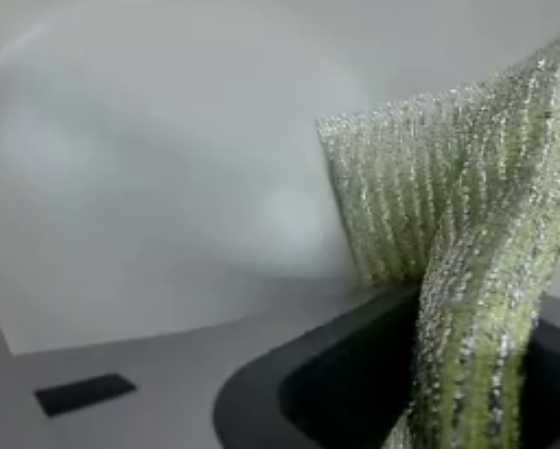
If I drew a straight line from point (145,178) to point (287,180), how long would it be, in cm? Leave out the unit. 4.3
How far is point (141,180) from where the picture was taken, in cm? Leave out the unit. 11.0
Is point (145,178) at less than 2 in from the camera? No
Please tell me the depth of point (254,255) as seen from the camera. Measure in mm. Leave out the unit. 111
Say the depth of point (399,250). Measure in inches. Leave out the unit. 4.4
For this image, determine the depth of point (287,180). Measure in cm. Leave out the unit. 11.0
